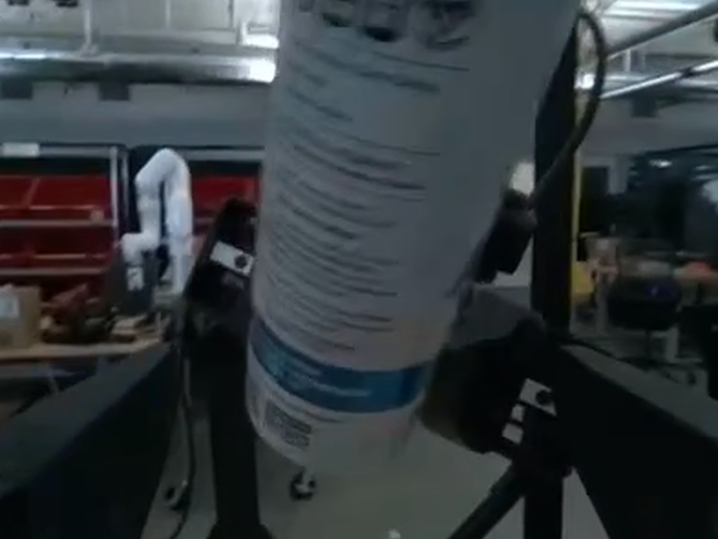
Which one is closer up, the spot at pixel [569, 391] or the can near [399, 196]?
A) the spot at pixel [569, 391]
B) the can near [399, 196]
A
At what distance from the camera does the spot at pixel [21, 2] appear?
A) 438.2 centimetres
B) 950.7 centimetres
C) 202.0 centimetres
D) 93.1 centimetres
A
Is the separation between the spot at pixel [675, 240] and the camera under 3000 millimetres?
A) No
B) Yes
A
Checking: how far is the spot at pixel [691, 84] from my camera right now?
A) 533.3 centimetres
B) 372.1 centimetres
A
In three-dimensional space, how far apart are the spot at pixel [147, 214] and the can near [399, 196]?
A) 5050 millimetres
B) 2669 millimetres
B
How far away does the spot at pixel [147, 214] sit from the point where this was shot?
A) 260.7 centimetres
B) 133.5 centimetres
A
